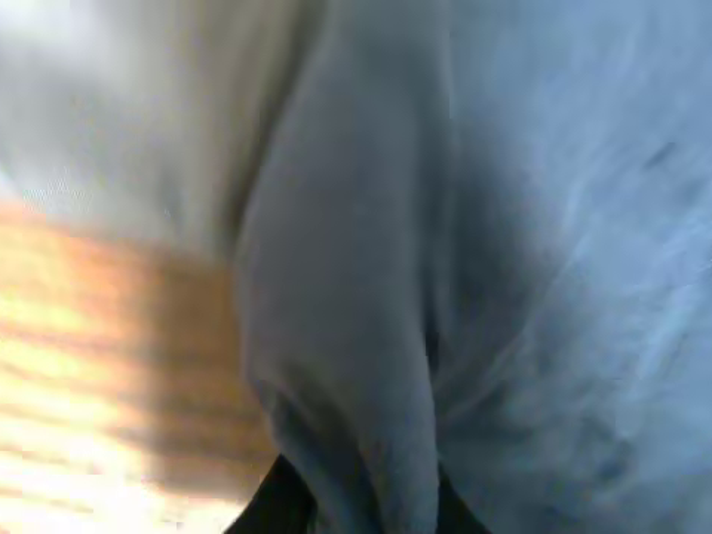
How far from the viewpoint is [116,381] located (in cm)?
12.9

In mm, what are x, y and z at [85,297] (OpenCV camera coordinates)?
(-74, 8, 130)

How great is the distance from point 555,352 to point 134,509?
0.395 feet

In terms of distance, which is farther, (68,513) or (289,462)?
(68,513)

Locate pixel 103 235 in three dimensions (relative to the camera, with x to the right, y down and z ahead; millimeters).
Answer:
(-70, -9, 134)

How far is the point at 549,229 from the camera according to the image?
133 millimetres

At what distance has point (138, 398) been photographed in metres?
0.13

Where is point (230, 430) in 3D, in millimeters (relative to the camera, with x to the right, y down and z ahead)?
(-34, 45, 132)

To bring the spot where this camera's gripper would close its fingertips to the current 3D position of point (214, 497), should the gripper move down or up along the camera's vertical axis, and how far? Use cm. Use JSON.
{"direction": "down", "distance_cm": 2.8}

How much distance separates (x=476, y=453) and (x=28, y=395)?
0.12m

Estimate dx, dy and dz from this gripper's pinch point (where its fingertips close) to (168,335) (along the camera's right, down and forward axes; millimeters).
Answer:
(-51, -15, 37)

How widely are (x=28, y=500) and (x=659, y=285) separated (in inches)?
7.17

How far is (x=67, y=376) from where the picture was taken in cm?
12.7

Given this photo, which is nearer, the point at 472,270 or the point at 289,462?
the point at 289,462

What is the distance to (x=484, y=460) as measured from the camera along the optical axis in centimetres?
12.7

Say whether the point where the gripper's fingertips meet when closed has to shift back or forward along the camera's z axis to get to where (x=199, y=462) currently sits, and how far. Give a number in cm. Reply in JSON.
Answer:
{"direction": "forward", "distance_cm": 3.4}

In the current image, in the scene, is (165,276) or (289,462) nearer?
(289,462)

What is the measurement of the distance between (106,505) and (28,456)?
2.3 cm

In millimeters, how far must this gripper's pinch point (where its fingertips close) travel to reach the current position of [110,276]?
83

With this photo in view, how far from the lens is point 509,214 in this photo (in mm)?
130

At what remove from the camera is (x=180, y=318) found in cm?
13.4

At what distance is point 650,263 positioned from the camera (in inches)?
5.51

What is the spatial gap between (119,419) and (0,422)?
2.9 cm

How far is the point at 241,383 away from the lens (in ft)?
0.44

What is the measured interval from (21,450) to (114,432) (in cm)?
2.3
